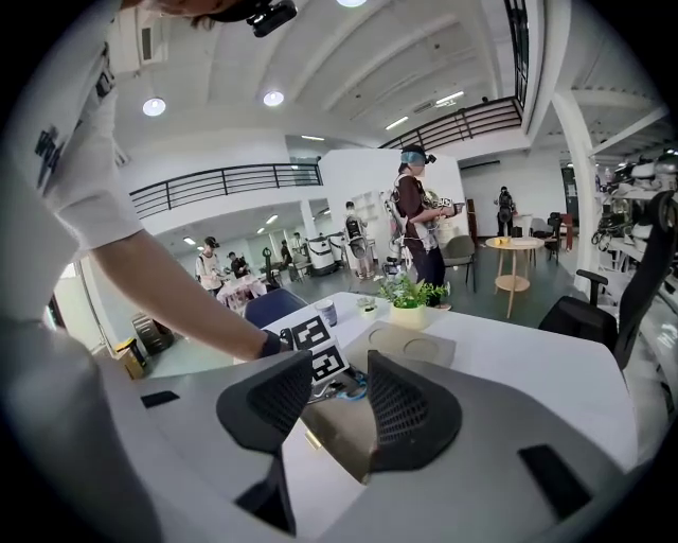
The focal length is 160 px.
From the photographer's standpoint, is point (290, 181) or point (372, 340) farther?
point (290, 181)

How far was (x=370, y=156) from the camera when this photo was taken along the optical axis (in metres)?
3.313

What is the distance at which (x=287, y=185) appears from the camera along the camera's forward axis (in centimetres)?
443.5

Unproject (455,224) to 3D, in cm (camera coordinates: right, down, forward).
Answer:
(216.6, -93.4, 255.8)

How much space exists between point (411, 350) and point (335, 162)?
5115mm

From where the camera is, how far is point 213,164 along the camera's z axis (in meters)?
3.167

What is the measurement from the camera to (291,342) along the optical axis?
9.51 inches

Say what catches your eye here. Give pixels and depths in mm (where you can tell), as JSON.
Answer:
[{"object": "scissors", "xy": [350, 393], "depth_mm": 308}, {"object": "box", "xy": [339, 436]}]

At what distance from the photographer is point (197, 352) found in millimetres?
2224

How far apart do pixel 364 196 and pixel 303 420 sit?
424.1 centimetres

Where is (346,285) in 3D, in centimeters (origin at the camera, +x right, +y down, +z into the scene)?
(15.4, 24.1, 326.0)

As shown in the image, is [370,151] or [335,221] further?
[335,221]

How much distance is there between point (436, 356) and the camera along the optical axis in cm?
29.5

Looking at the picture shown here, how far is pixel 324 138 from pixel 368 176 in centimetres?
332.9

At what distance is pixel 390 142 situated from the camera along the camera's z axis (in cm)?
418.0

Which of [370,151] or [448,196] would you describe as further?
[370,151]

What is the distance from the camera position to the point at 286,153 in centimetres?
428.7

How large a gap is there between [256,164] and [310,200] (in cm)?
197.3
